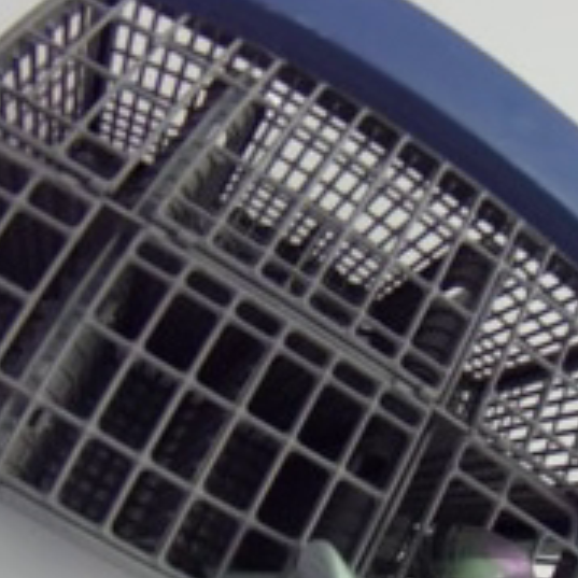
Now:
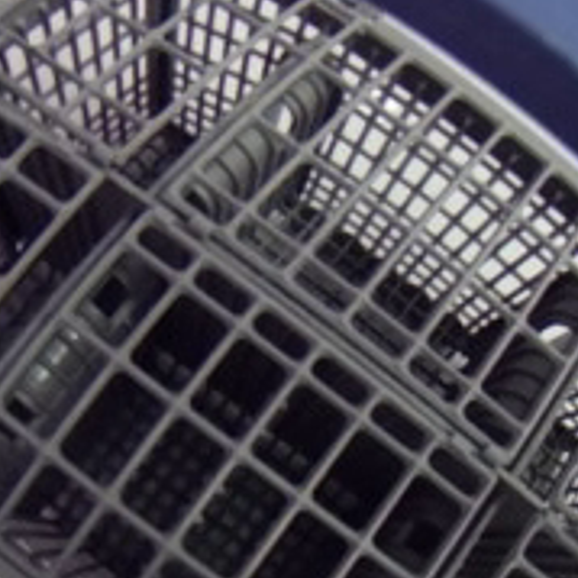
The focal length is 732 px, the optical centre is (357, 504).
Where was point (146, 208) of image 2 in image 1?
[140, 227]
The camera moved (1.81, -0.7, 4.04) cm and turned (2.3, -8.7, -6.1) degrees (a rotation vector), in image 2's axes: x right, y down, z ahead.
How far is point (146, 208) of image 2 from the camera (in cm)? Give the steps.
Match in image 1: (140, 227)
Lens distortion: too large to triangulate
Depth by eye ≈ 13.0 cm
